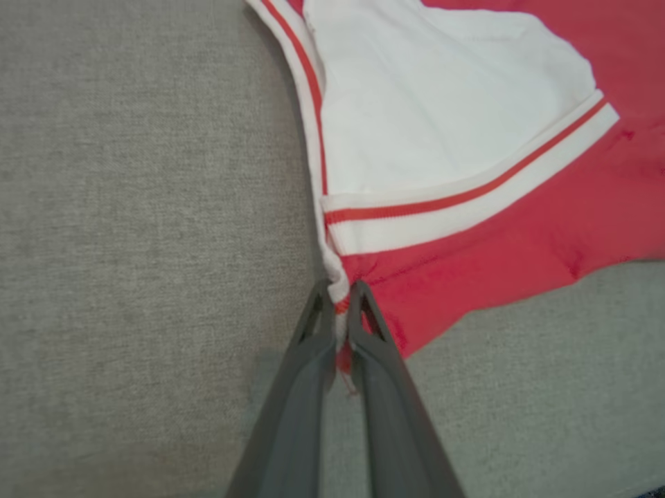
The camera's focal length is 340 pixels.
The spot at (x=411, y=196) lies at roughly 13.4 cm from the camera.
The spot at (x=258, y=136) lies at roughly 14.0 cm from the camera.
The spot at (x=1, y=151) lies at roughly 12.4 cm from the camera.
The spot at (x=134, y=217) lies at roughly 12.5 cm from the camera.
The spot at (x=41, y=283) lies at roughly 11.6 cm from the camera.
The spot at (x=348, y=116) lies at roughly 13.9 cm from the camera.
